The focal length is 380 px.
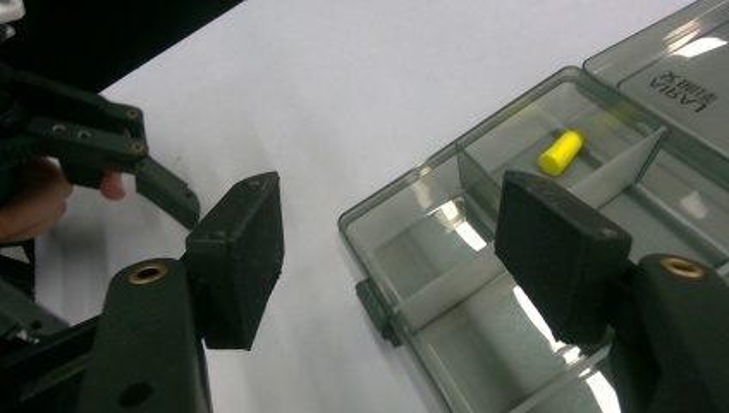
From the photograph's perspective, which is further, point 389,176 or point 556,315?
point 389,176

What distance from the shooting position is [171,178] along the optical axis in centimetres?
18.8

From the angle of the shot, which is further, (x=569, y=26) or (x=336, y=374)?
(x=569, y=26)

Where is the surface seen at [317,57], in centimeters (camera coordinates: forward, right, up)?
(29.5, -3.7, 11.7)

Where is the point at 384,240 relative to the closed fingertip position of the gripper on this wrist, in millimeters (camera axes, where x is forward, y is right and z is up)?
(85, 2, -11)

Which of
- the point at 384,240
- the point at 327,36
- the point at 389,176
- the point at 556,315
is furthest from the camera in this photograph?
the point at 327,36

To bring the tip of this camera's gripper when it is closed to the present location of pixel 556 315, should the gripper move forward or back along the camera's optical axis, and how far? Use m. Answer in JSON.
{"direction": "back", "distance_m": 0.035}

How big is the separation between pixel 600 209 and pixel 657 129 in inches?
1.78

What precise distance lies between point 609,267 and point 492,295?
0.11 meters

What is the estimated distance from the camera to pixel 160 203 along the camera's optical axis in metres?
0.19

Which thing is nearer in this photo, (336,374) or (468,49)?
(336,374)

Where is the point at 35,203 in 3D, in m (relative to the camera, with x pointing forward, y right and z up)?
(0.204, -0.181, 0.001)

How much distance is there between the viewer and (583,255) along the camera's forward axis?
0.227 ft

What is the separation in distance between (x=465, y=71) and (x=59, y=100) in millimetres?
226

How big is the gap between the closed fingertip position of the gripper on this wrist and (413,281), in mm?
82

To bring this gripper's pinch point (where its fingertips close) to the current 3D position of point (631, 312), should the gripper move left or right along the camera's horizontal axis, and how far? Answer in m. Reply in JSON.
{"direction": "right", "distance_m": 0.039}

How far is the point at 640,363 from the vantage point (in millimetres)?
63

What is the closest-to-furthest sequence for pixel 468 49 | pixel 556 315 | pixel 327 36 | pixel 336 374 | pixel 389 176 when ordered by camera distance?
pixel 556 315, pixel 336 374, pixel 389 176, pixel 468 49, pixel 327 36

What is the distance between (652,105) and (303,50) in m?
0.24

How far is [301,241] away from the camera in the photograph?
218mm

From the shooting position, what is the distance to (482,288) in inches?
6.89

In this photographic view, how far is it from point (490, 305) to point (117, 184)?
8.19 inches

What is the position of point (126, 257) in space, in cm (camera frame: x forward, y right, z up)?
(25.4, -16.3, -3.5)

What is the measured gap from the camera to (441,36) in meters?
0.26

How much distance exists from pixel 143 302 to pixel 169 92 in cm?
33.1

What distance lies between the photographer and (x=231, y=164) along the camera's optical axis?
0.873 feet

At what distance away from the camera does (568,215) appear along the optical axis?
0.244 feet
